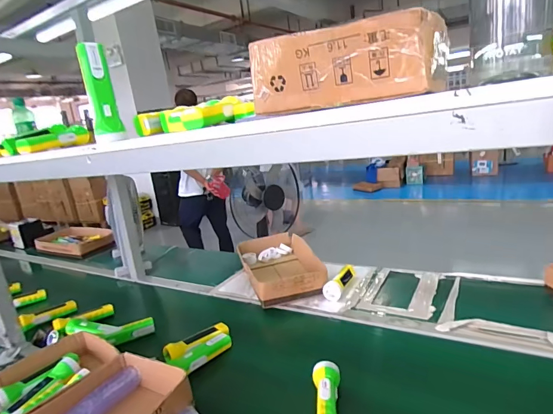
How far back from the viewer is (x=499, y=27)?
1.174 feet

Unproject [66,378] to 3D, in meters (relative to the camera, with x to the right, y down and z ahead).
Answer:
(-0.445, 0.364, 0.760)

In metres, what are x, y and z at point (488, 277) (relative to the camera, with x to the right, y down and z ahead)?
(0.607, 0.202, 1.024)

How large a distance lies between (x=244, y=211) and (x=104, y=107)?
1150mm

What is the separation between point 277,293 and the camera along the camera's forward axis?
3.349 ft

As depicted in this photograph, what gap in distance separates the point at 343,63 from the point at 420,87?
0.267 ft

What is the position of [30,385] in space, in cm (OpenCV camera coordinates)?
(-52.2, 38.0, 76.1)

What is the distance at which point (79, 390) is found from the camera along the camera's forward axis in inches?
27.16

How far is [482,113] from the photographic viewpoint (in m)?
0.323

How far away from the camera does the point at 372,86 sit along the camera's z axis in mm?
377

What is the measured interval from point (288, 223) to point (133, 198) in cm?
76.3

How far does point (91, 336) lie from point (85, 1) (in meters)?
0.952

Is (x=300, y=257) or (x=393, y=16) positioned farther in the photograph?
(x=300, y=257)

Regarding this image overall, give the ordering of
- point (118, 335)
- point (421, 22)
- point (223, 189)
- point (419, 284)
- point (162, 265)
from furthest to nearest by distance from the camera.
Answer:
point (223, 189) → point (162, 265) → point (419, 284) → point (118, 335) → point (421, 22)

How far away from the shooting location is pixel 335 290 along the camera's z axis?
1.029 m

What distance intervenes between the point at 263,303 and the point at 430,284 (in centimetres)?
48.4

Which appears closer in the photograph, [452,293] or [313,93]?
[313,93]

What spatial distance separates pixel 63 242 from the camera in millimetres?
1714

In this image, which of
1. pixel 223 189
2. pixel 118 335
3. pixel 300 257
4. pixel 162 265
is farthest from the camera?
pixel 223 189

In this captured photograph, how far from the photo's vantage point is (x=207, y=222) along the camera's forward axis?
2.880m

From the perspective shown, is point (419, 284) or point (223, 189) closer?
point (419, 284)

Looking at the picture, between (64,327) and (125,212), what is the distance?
0.436 m

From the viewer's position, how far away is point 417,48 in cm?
34.8
